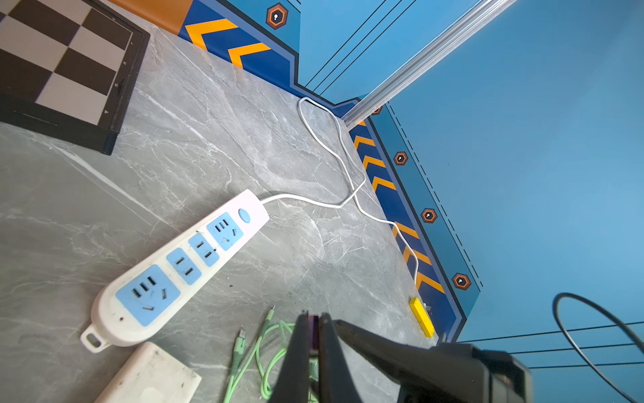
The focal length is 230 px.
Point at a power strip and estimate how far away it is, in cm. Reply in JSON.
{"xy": [178, 269], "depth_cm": 20.7}
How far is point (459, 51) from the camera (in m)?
0.669
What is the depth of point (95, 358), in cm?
16.9
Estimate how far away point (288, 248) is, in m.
0.359
